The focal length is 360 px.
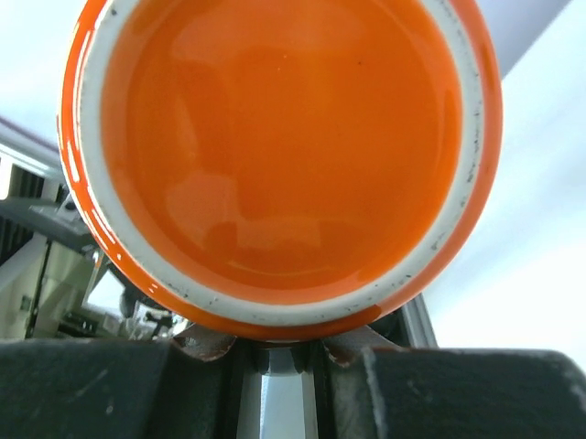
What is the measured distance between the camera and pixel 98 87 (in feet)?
0.214

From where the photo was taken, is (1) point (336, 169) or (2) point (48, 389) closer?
(2) point (48, 389)

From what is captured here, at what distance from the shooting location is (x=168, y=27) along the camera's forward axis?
2.84 inches

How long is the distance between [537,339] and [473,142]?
0.340m

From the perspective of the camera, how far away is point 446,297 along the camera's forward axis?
1.516 feet

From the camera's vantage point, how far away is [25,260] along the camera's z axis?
382.3cm

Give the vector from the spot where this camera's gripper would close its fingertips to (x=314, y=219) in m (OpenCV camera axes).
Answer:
(0.009, -0.021, -0.068)

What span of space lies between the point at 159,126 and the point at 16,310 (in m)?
5.206

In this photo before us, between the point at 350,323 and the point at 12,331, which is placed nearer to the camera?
the point at 350,323

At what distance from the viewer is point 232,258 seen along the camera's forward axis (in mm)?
78

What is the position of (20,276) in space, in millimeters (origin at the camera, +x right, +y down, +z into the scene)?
(-3064, 610, 3990)

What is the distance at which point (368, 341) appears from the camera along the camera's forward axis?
0.074 meters

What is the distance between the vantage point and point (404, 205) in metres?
0.081

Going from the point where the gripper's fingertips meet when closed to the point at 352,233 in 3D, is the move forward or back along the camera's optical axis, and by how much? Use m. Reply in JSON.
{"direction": "back", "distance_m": 0.068}

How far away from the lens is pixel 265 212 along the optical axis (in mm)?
80

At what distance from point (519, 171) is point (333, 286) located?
0.464m

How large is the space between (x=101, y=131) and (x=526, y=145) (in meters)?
0.517

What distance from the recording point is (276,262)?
3.13 inches

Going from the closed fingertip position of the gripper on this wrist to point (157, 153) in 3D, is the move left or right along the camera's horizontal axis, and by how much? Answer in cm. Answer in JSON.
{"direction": "left", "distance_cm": 2.5}

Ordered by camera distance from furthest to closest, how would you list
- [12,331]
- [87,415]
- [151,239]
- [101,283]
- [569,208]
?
[12,331] → [101,283] → [569,208] → [151,239] → [87,415]

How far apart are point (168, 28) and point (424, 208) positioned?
2.59 inches

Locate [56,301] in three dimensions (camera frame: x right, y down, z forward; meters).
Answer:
(-2.768, 0.923, 4.152)

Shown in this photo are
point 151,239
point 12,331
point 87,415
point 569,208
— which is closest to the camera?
point 87,415

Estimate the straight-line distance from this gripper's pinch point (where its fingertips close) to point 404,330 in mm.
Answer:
406

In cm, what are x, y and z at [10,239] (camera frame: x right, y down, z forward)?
(-291.5, 17.2, 365.9)
